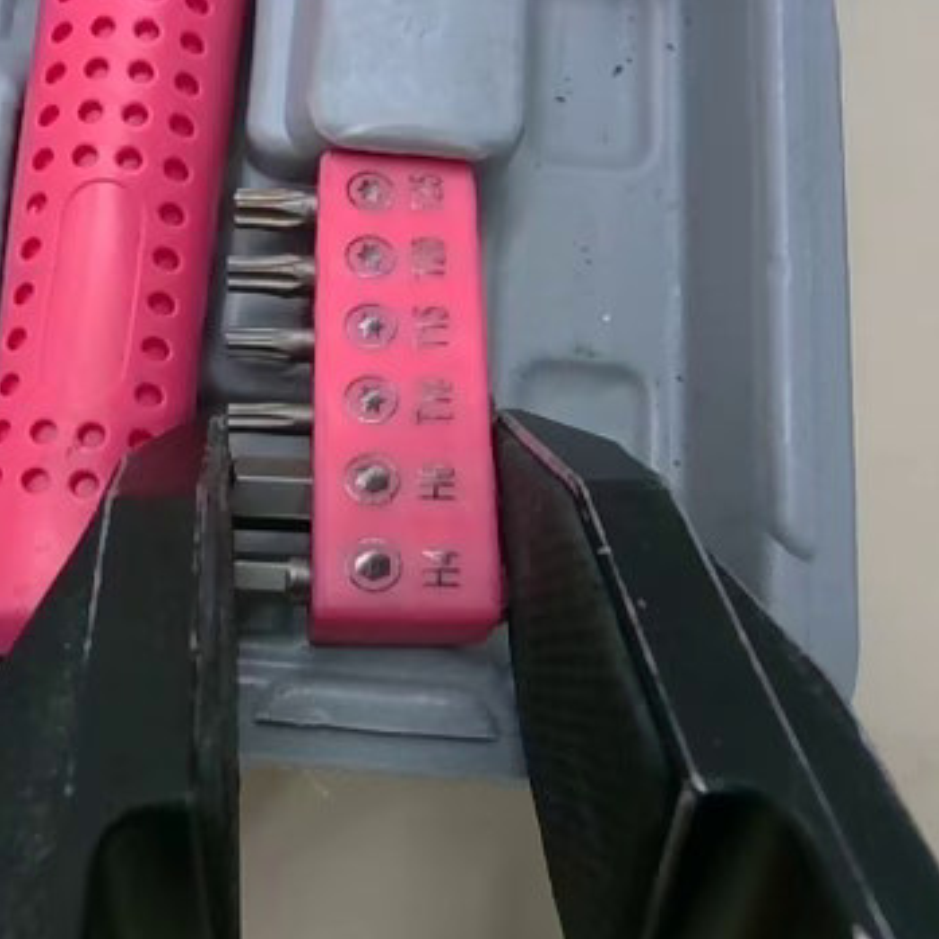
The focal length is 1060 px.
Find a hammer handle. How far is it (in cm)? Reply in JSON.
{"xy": [130, 162], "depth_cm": 10.6}
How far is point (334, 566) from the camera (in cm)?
9.2
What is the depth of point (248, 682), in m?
0.092
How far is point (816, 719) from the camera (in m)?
0.061
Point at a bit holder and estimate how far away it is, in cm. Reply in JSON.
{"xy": [410, 297], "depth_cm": 10.2}
